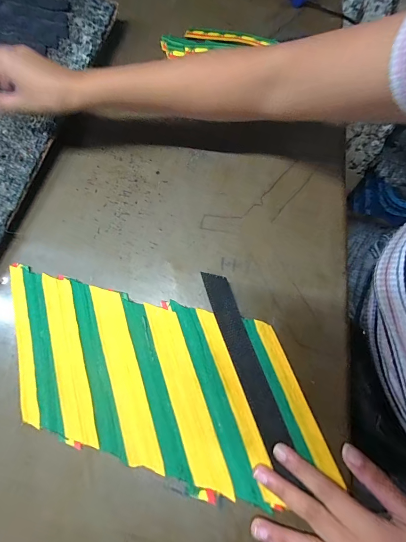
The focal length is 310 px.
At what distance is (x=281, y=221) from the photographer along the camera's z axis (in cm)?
36.9

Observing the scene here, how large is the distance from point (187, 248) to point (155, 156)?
0.14 m

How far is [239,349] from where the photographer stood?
12.98 inches

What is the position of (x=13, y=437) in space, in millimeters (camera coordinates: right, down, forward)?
(-183, 152, 309)

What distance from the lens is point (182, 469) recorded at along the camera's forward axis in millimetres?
303

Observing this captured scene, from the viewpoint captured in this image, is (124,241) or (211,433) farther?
(124,241)

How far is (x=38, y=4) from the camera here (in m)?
0.42

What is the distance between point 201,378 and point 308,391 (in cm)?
10.1

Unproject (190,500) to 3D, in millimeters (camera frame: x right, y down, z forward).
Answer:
(-14, 189, 298)

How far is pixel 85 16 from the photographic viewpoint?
42.0cm

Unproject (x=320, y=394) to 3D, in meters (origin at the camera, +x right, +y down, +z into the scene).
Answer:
(0.107, 0.109, 0.321)

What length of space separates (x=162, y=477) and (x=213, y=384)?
0.09 metres

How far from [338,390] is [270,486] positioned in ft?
0.34

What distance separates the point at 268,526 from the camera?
28.6 centimetres

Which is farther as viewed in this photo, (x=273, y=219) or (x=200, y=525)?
(x=273, y=219)

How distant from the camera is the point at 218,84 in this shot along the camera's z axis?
281 millimetres

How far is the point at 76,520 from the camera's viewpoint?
294mm

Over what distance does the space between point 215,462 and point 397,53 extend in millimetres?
350

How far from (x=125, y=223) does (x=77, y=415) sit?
0.21 m

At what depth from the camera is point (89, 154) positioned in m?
0.40

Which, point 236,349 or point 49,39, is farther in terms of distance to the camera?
point 49,39
